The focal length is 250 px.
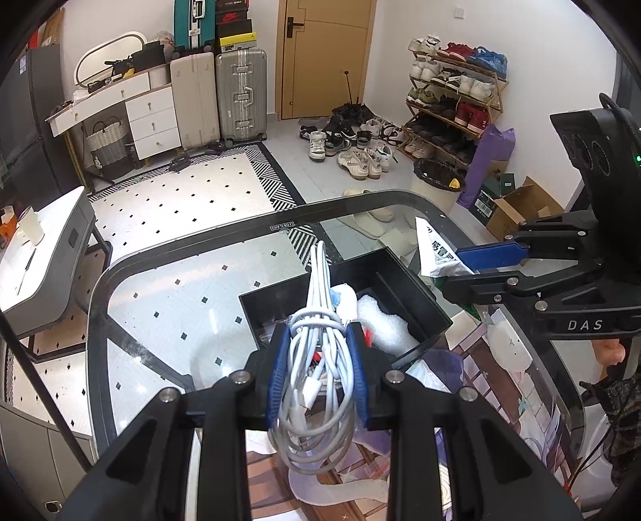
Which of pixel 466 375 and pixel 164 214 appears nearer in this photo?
pixel 466 375

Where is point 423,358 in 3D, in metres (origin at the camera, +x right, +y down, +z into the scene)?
(0.125, 0.111, 0.261)

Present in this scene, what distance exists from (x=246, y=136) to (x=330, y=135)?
60.4 centimetres

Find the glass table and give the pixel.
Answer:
(168, 304)

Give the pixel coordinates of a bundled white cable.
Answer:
(320, 360)

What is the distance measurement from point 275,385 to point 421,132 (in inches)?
71.78

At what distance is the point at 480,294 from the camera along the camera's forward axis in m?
0.12

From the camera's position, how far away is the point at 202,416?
6.2 cm

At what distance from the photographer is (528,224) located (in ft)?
0.47

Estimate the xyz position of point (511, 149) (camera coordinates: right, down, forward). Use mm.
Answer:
(1163, -705, 1017)

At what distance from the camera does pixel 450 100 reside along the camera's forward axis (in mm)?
1179

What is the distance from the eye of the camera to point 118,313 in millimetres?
294

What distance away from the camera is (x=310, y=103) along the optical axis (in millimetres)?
1970

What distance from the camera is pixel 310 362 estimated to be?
0.11m

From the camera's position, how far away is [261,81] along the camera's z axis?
1272mm

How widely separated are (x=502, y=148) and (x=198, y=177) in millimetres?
1792

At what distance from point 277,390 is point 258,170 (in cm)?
143.6

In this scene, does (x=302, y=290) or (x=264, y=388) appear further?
(x=302, y=290)

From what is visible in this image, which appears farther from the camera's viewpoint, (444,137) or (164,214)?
(444,137)
